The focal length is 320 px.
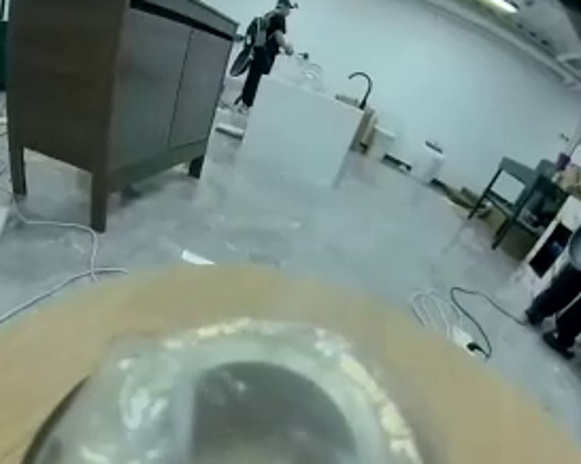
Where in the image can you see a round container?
(226, 448)

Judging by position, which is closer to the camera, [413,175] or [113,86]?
[113,86]

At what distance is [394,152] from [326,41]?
2080 mm

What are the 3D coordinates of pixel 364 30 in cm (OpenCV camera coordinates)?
(121.7, -316.1, 489.2)

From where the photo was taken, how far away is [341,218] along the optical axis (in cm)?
194.1

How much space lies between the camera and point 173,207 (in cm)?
129.3

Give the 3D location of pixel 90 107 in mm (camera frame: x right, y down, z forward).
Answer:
(-540, -378, 798)

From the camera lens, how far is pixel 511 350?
4.525 feet

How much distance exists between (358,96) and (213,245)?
4.936 metres

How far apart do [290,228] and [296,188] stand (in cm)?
64.9

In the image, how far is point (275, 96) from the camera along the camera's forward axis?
2.278 meters

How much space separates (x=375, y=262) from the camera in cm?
155.9

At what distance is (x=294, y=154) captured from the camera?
2382 mm

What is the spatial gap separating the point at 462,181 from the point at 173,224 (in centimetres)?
549.1

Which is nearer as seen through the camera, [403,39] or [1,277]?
[1,277]

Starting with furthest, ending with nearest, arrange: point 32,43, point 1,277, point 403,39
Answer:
point 403,39, point 32,43, point 1,277

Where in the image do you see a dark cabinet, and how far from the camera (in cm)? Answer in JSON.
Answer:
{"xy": [113, 69], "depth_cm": 74.9}

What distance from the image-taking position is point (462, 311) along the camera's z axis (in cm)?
150.1

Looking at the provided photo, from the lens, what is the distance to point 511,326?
1618 millimetres
